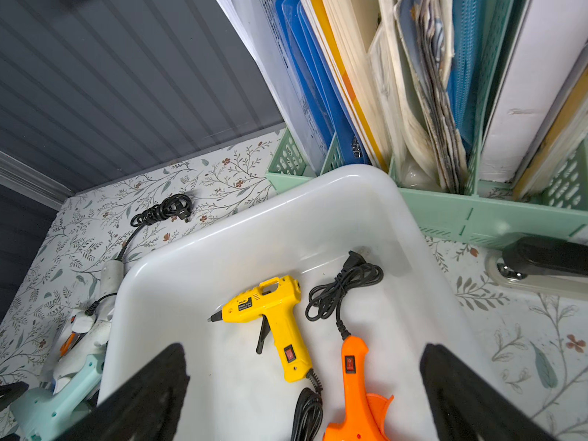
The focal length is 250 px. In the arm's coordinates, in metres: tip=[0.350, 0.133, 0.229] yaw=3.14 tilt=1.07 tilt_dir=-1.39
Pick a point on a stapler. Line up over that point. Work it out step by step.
Stapler: at (577, 271)
Going straight down, the gripper lands at: (373, 377)
Offset right in the picture ~ 0.189 m
Offset up in the picture ~ 0.071 m
Picture right, in the arm's axes = (cos(yaw), sin(yaw)) = (cos(3.14), sin(3.14)) = (-1.000, 0.002)
Picture up, in the arm's axes = (-sin(yaw), cos(yaw)) = (-0.002, -1.000)
Move = offset right * picture right + offset up * picture up = 0.189 * (-1.000, 0.002) + 0.071 * (-0.002, -1.000) = (-0.189, -0.071) m
New position = tip + move = (0.350, 0.133) + (-0.189, -0.071) = (0.161, 0.062) m
Length of the move = sqrt((-0.189)**2 + (-0.071)**2) = 0.202 m
Lined up before the move (within 0.02 m)? 0.202 >= 0.02, so no
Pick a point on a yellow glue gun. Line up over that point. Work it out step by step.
Yellow glue gun: at (271, 309)
Going straight down, the gripper lands at: (373, 377)
Offset right in the picture ~ -0.113 m
Offset up in the picture ~ 0.068 m
Picture right, in the arm's axes = (cos(yaw), sin(yaw)) = (cos(3.14), sin(3.14)) = (-1.000, 0.002)
Picture up, in the arm's axes = (-sin(yaw), cos(yaw)) = (-0.002, -1.000)
Move = offset right * picture right + offset up * picture up = -0.113 * (-1.000, 0.002) + 0.068 * (-0.002, -1.000) = (0.113, -0.068) m
New position = tip + move = (0.350, 0.133) + (0.113, -0.068) = (0.463, 0.065) m
Length of the move = sqrt(0.113**2 + (-0.068)**2) = 0.132 m
Lined up before the move (within 0.02 m)? 0.132 >= 0.02, so no
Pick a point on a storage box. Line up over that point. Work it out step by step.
Storage box: at (233, 229)
Going straight down, the gripper lands at: (373, 377)
Offset right in the picture ~ -0.119 m
Offset up in the picture ~ 0.126 m
Picture right, in the arm's axes = (cos(yaw), sin(yaw)) = (cos(3.14), sin(3.14)) = (-1.000, 0.002)
Picture up, in the arm's axes = (-sin(yaw), cos(yaw)) = (-0.002, -1.000)
Move = offset right * picture right + offset up * picture up = -0.119 * (-1.000, 0.002) + 0.126 * (-0.002, -1.000) = (0.119, -0.126) m
New position = tip + move = (0.350, 0.133) + (0.119, -0.126) = (0.469, 0.007) m
Length of the move = sqrt(0.119**2 + (-0.126)**2) = 0.173 m
Lined up before the move (within 0.02 m)? 0.173 >= 0.02, so no
